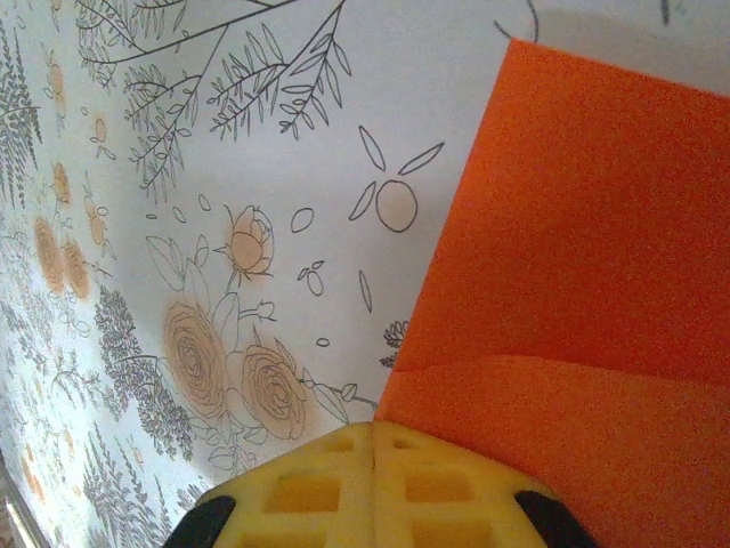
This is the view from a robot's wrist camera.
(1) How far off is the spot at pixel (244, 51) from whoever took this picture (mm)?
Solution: 98 millimetres.
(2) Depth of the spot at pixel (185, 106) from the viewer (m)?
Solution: 0.118 metres.
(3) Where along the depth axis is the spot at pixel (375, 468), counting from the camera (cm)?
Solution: 7.0 centimetres.
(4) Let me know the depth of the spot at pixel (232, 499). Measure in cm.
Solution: 6.2 centimetres.
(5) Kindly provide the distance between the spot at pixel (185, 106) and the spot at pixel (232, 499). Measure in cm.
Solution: 9.9 centimetres.
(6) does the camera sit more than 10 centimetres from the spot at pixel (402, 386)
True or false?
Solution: False.
